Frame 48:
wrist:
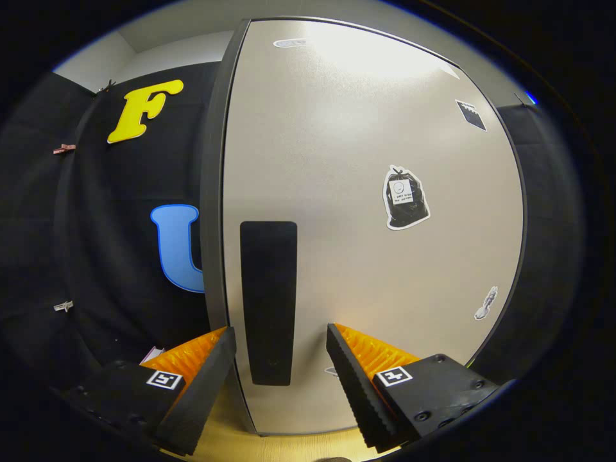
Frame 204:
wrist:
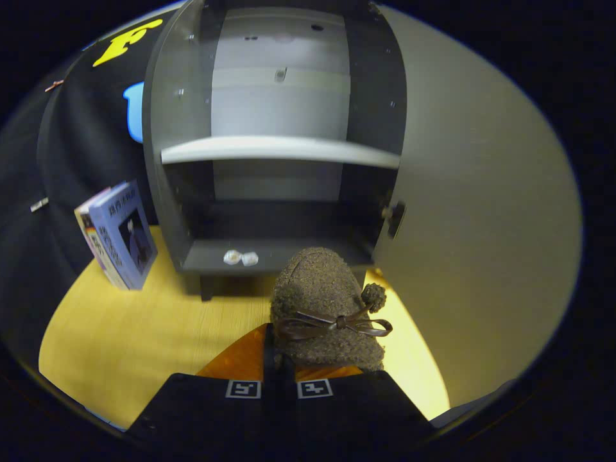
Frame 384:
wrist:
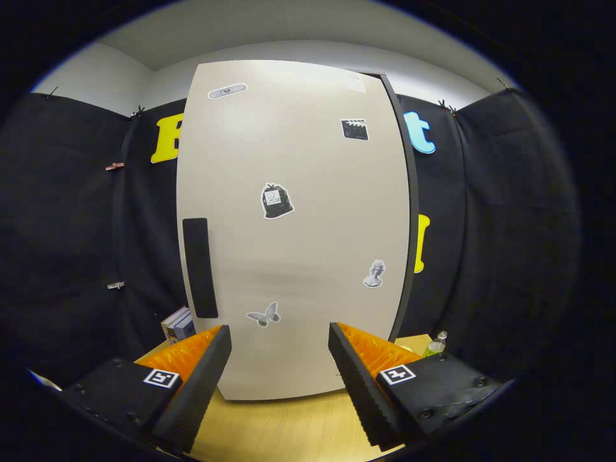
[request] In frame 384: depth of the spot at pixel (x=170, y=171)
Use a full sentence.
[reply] Looking through the camera, the spot at pixel (x=170, y=171) is about 27.7 inches away.
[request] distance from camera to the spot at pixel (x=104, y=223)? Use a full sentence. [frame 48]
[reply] The distance between the lens and the spot at pixel (x=104, y=223) is 16.2 inches.
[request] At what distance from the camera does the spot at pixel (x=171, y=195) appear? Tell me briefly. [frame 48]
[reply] The depth of the spot at pixel (x=171, y=195) is 18.9 inches.
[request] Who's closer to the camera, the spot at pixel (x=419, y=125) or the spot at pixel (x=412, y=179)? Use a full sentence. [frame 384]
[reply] For the spot at pixel (x=419, y=125) versus the spot at pixel (x=412, y=179), closer to the camera is the spot at pixel (x=412, y=179).
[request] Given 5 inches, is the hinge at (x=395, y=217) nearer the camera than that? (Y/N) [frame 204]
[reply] N
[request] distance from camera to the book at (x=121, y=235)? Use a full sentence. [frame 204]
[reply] In camera coordinates, the book at (x=121, y=235) has a depth of 11.2 inches.
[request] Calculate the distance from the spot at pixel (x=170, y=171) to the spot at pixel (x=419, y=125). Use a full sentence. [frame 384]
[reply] Measured point to point, the spot at pixel (x=170, y=171) and the spot at pixel (x=419, y=125) are 45.2 inches apart.
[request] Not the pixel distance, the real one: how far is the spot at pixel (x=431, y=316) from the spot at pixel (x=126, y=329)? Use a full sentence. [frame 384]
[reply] The spot at pixel (x=431, y=316) and the spot at pixel (x=126, y=329) sit about 61.0 inches from each other.
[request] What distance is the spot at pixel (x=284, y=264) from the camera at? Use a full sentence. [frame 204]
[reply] The picture puts the spot at pixel (x=284, y=264) at a depth of 12.1 inches.
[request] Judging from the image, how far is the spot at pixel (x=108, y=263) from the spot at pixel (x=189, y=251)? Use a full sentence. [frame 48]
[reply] A string stretched from the spot at pixel (x=108, y=263) to the spot at pixel (x=189, y=251) would measure 11.9 inches.
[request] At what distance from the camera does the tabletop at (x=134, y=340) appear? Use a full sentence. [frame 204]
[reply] The estimated depth of the tabletop at (x=134, y=340) from the camera is 8.7 inches.
